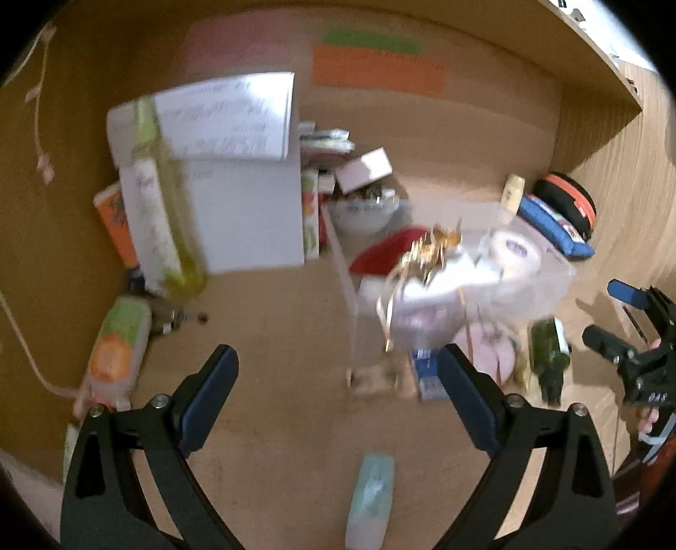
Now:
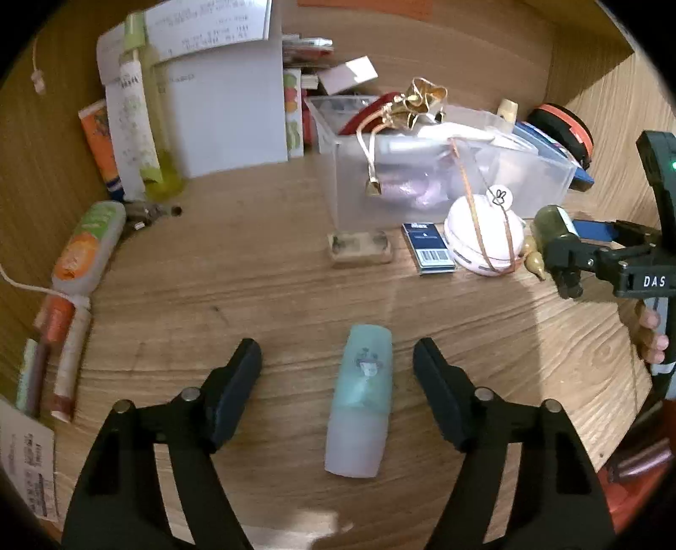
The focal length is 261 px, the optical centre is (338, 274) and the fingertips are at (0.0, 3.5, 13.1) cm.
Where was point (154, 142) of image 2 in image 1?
[174, 245]
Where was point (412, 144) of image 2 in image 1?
[424, 295]
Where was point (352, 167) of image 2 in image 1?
[371, 323]
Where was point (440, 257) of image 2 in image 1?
[439, 387]
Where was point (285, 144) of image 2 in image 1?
[302, 249]
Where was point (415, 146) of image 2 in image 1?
[426, 297]
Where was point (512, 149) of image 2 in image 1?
[515, 279]
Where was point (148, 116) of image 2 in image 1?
[166, 219]
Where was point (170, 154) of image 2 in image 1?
[191, 253]
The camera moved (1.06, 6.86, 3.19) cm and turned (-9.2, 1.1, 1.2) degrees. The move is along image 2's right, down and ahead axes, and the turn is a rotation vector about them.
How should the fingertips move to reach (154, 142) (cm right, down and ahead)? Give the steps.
Match in image 1: (174, 245)
Lens distortion: too large to triangulate
Depth by eye ≈ 18.3 cm
Right of the camera ≈ -18.0 cm
Down from the camera ≈ -12.9 cm
From the fingertips = (right, down, depth) − fingertips = (-18.0, -12.9, 18.3) − (0.0, 3.5, 13.1) = (-18.0, -16.4, 5.2) cm
Between the fingers? no
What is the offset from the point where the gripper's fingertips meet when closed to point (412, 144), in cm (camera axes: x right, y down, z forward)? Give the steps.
Match in image 1: (424, 295)
Lens distortion: too large to triangulate
Depth by eye ≈ 14.0 cm
Right of the camera ≈ 4.5 cm
Down from the camera ≈ -7.9 cm
From the fingertips = (right, down, depth) − fingertips = (4.5, -7.9, 14.0) − (0.0, 3.5, 13.1) = (4.5, -11.4, 0.9) cm
Between the fingers? no
